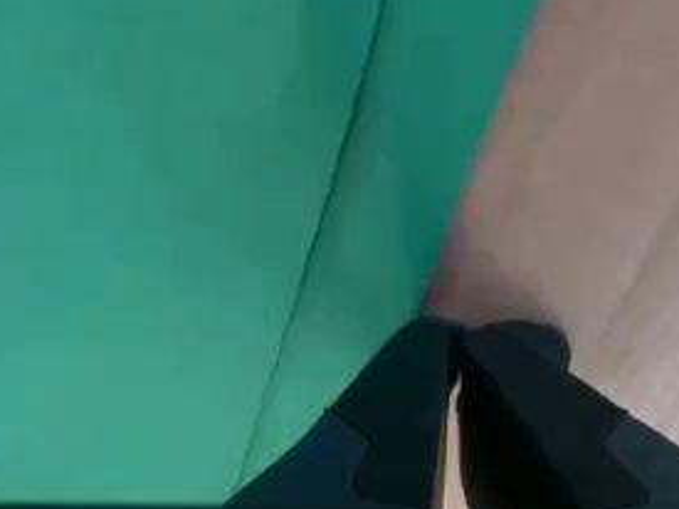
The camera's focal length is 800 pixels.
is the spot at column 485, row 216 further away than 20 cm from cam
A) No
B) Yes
A)
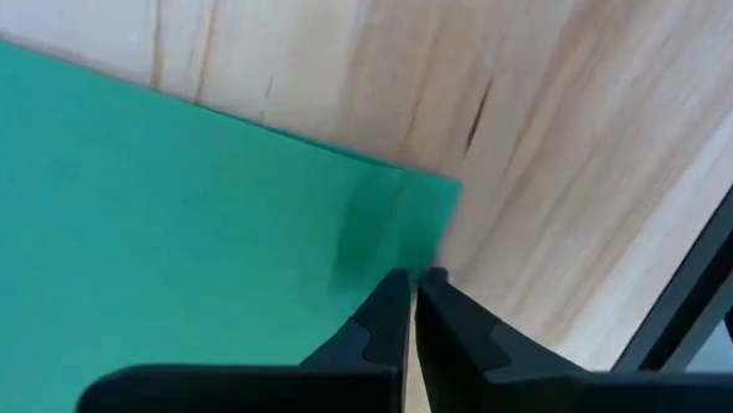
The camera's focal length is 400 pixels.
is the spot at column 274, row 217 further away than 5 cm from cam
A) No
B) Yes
B)
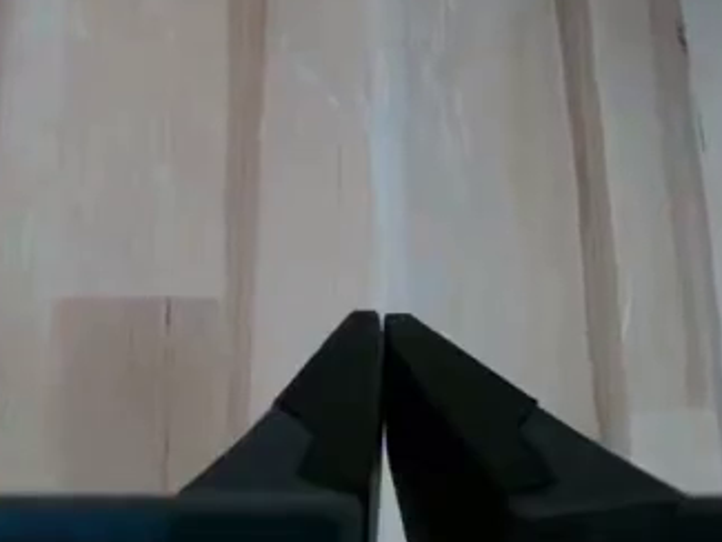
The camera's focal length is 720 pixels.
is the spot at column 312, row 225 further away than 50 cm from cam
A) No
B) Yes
A)
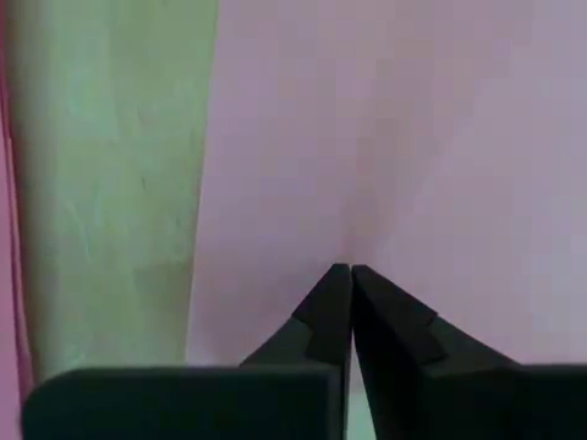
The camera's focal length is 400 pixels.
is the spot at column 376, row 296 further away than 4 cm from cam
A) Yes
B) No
A)
